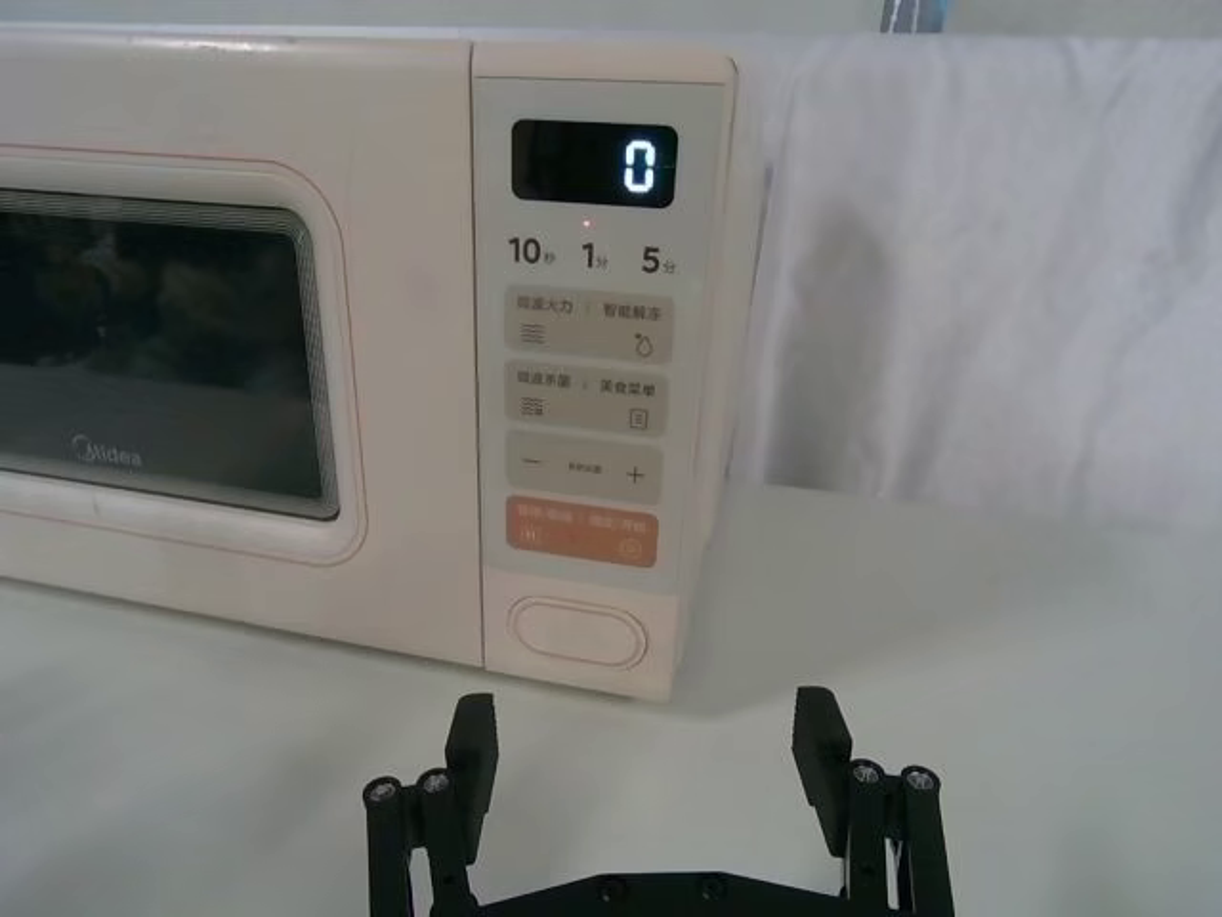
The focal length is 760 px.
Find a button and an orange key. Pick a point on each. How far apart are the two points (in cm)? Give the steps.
Button: pixel (577, 633), depth ≈ 30.4 cm
Orange key: pixel (583, 533), depth ≈ 28.5 cm
Gap in the image plane ≈ 4.2 cm
Depth gap = 30.4 - 28.5 = 1.9 cm
Total distance = √(gap in the image plane² + depth gap²) = √(4.2² + 1.9²) = 4.6 cm
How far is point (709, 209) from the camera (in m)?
0.23
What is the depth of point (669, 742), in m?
0.31
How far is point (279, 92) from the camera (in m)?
0.24
